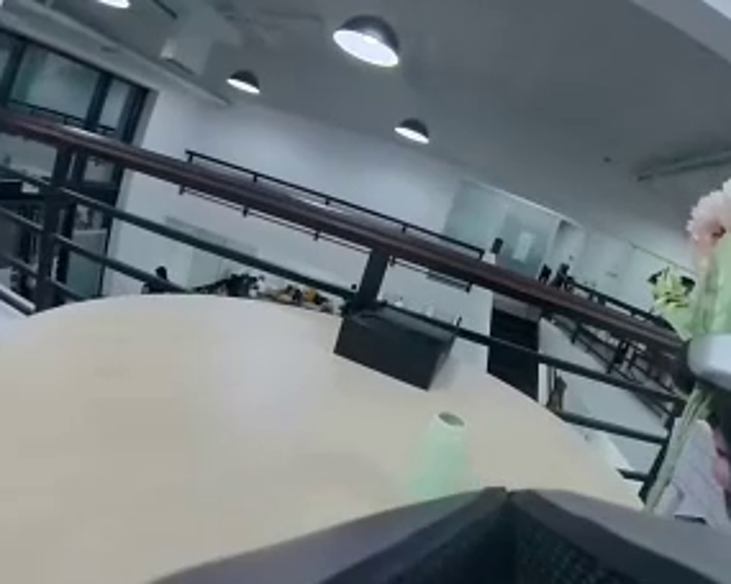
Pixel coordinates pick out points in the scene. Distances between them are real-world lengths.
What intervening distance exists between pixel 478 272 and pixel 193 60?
4.58m

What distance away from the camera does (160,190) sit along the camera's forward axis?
20.589 ft

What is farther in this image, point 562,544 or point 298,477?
point 298,477

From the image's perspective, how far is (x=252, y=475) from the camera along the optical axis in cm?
40.7

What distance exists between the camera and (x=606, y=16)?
2273 millimetres

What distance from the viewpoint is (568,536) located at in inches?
2.75

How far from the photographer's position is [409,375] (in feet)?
2.40

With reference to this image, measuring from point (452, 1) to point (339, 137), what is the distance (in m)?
2.92

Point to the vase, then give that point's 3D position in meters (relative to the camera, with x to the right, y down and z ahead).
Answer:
(439, 452), at (0.067, 0.159, 0.363)

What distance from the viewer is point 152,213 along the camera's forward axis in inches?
249.16

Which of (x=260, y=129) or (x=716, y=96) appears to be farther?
(x=260, y=129)

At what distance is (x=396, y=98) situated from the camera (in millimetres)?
5086

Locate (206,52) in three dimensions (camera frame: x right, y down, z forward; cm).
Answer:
(-195.5, -266.2, 423.0)

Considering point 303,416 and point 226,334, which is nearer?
point 303,416

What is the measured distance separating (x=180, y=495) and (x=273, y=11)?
16.838 ft

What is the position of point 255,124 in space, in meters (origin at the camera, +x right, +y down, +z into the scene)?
(-1.731, -2.462, 5.844)

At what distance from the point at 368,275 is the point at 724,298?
1.10 m

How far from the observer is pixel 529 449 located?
57.9 cm
